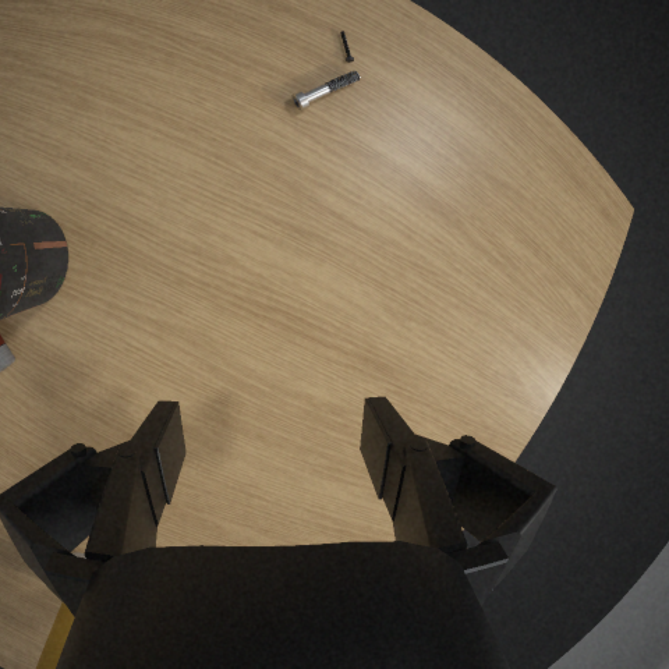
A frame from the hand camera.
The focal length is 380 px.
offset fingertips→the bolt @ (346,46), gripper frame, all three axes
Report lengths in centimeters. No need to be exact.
5cm right, 19cm up and 13cm forward

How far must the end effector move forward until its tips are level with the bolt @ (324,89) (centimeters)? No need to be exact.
~12cm

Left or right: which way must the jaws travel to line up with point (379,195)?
right

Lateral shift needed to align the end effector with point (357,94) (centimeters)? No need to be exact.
6cm right

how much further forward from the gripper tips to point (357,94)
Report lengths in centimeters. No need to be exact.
~13cm

